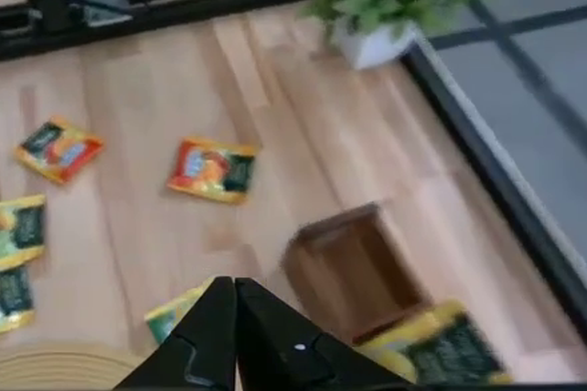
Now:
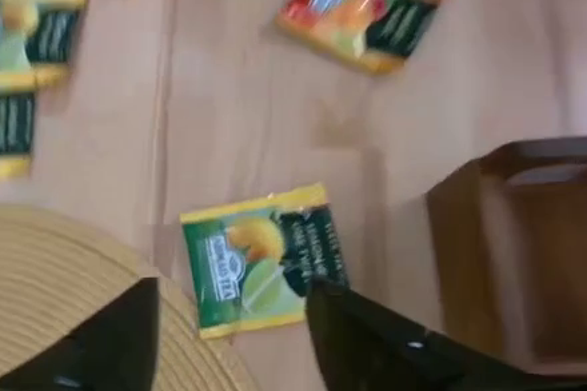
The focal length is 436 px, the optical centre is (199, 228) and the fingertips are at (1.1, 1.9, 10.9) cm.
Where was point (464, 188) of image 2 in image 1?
[293, 256]
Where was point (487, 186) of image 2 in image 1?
[301, 252]
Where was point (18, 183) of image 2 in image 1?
[27, 328]
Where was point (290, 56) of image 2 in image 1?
[181, 204]
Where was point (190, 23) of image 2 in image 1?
[114, 198]
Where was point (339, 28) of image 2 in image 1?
[206, 182]
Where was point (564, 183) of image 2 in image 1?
[340, 238]
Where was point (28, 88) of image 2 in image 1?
[19, 264]
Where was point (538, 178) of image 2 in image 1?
[326, 239]
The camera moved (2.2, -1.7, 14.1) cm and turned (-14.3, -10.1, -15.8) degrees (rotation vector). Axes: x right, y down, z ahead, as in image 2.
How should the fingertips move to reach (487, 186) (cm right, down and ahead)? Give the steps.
Match in image 1: (301, 252)
Lens distortion: small
With the camera's turn undone = (301, 252) rotated by (14.3, 10.1, 15.8) degrees = (391, 182)
Parallax in x = 391 - 487 = -96 px
Pixels from centre = 391 - 199 = 192 px
Depth = (focal length · move right - pixels from centre · move ahead) / parallax = (436 · 2.2 - 192 · 14.1) / (-96) = (959.2 - 2707.2) / (-96) = -1748 / (-96) = 18.2 cm
Right of the camera ≈ 12.2 cm
Down from the camera ≈ -1.8 cm
From the fingertips = (right, down, depth) - fingertips = (12.2, -1.8, 18.2) - (1.1, 1.9, 10.9) = (11.1, -3.7, 7.3) cm
Is that point where the fingertips would close? no
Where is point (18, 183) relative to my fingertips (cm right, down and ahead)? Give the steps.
Match in image 1: (27, 328)
Lens distortion: small
With the camera's turn undone = (27, 328) rotated by (14.3, 10.1, 15.8) degrees = (107, 179)
Parallax in x = 107 - 18 = 89 px
Pixels from centre = 107 - 199 = -92 px
Depth = (focal length · move right - pixels from centre · move ahead) / parallax = (436 · 2.2 - (-92) · 14.1) / 89 = (959.2 - (-1297.2)) / 89 = 2256.4 / 89 = 25.4 cm
Right of the camera = (x - centre x) · depth / focal length = (18 - 199) · 25.4 / 436 = -10.5 cm
Down from the camera = (y - centre y) · depth / focal length = (183 - 228) · 25.4 / 436 = -2.6 cm
From the fingertips = (right, down, depth) - fingertips = (-10.5, -2.6, 25.4) - (1.1, 1.9, 10.9) = (-11.6, -4.5, 14.5) cm
Is that point where the fingertips would close? no
